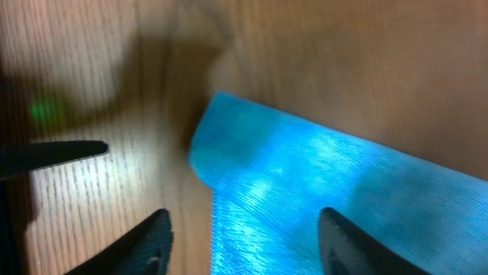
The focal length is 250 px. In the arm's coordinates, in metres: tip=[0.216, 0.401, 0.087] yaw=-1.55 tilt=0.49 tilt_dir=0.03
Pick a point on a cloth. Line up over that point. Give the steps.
Cloth: at (284, 167)
Going straight down, the gripper lands at: (242, 190)
Error right in the image ≈ 0.031 m
Error up in the image ≈ 0.017 m
Image right, in the arm's axes = (cos(yaw), sin(yaw)) = (cos(-1.55), sin(-1.55)) = (0.021, -1.000)
Image up, in the arm's axes = (-sin(yaw), cos(yaw)) = (1.000, 0.021)
Move = error right * image right + error up * image up = 0.031 * (0.021, -1.000) + 0.017 * (1.000, 0.021) = (0.018, -0.031) m
Goal = tip + move = (0.216, 0.401) + (0.018, -0.031) = (0.234, 0.370) m
Length of the move = sqrt(0.018^2 + (-0.031)^2) = 0.036 m
Already lined up (within 0.02 m)? 0.036 >= 0.02, so no
